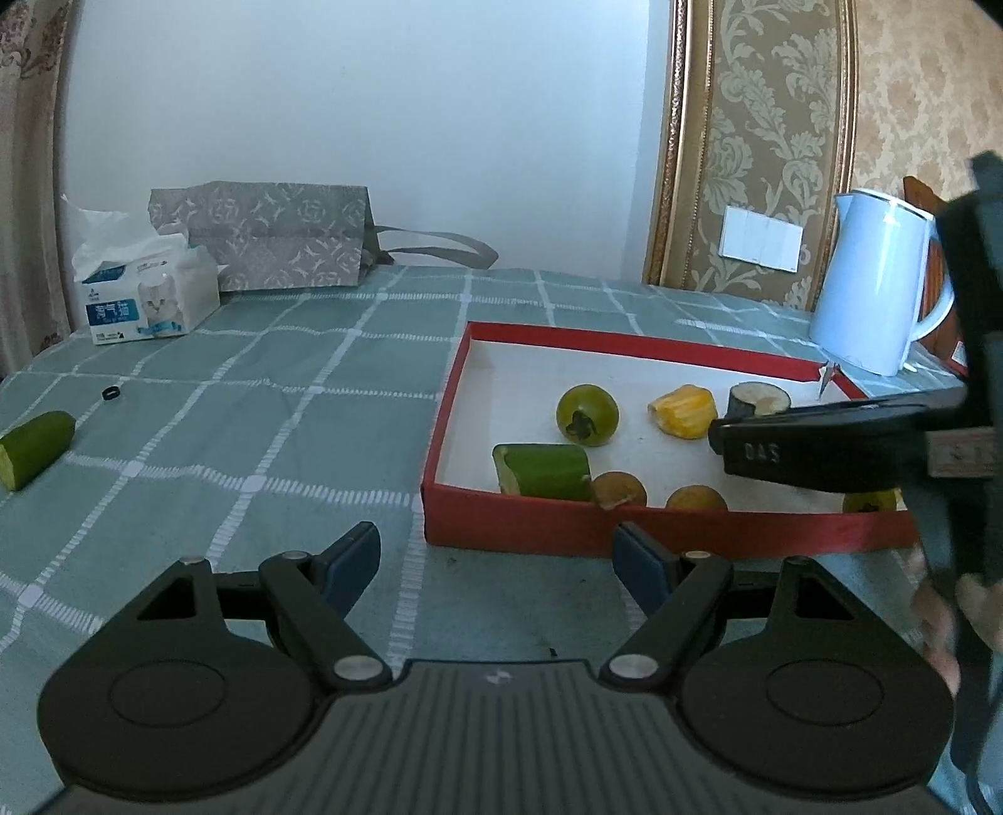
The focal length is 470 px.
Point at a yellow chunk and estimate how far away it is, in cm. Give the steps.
Position in the image: (681, 412)
Endpoints: (673, 389), (698, 439)
Apparent size = √((698 - 673)² + (439 - 389)²) = 56 px
Real size ≈ 3.5 cm
Depth = focal length × real size / apparent size = 470 × 3.5 / 56 = 29.4 cm
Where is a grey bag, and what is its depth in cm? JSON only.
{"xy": [270, 235], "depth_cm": 46.5}
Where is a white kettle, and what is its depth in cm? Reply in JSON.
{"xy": [875, 288], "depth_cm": 43.7}
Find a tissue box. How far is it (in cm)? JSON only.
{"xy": [148, 301], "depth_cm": 34.6}
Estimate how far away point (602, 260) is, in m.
0.80
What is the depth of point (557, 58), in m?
0.62
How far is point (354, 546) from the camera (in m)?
0.12
